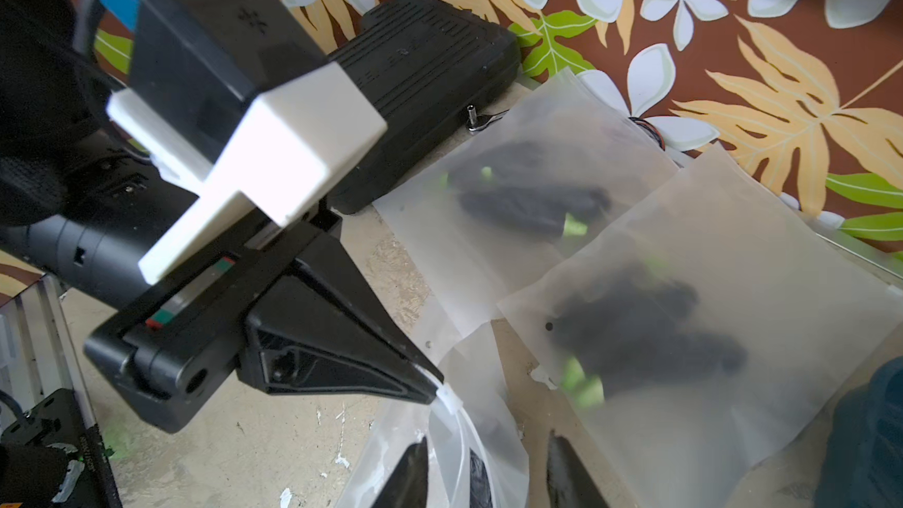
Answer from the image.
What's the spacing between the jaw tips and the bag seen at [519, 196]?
0.355 metres

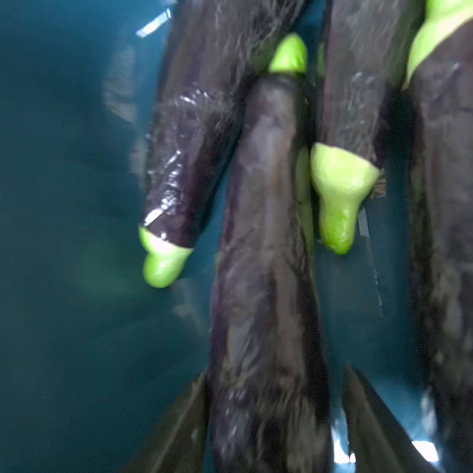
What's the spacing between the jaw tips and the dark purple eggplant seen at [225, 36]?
0.114 metres

